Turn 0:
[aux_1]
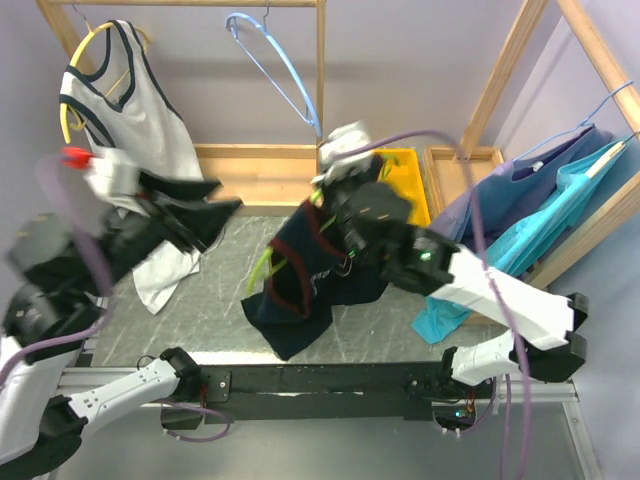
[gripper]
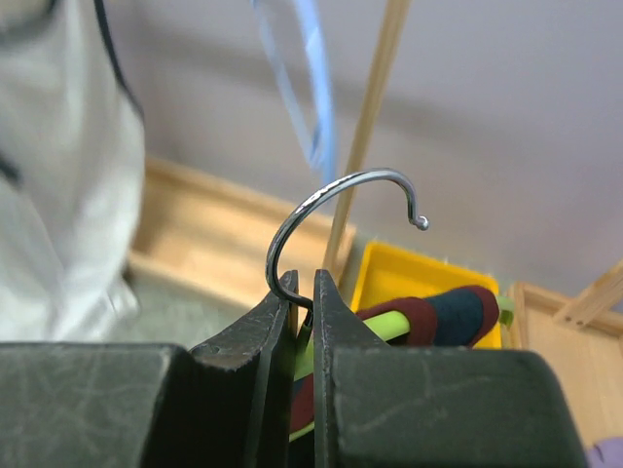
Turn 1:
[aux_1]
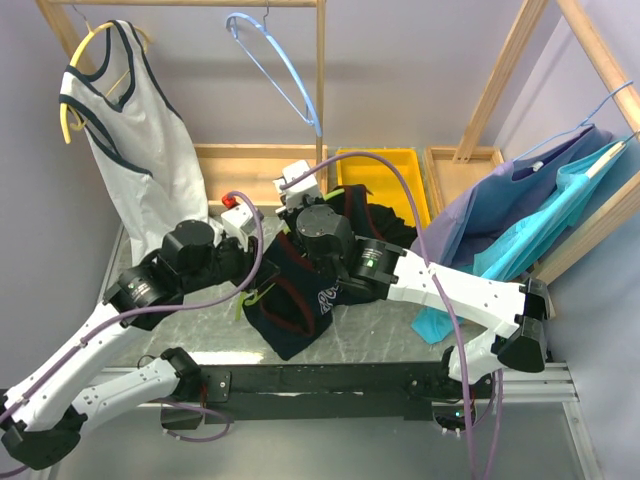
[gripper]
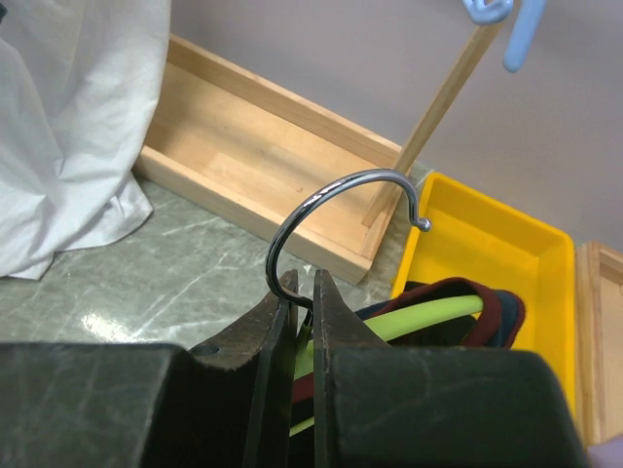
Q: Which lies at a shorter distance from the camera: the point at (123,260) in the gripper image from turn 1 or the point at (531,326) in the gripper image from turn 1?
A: The point at (123,260) in the gripper image from turn 1.
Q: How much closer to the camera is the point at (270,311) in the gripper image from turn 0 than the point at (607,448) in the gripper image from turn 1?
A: 12.8 in.
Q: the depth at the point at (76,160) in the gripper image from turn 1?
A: 18.7 in.
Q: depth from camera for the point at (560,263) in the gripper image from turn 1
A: 22.4 in.
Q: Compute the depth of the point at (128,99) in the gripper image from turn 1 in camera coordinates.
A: 19.3 in.
